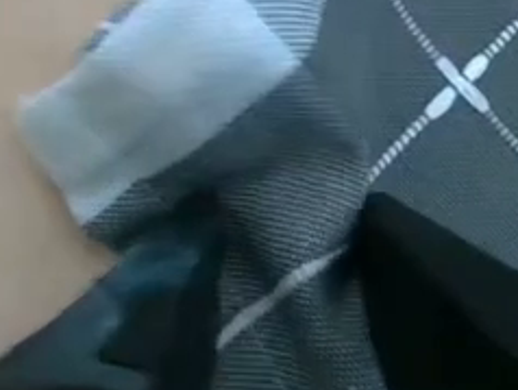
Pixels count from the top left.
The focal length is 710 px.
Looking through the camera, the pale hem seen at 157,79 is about 10.5 centimetres away.
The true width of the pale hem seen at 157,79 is 2.2 centimetres.
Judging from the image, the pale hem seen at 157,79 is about 3.9 centimetres long.
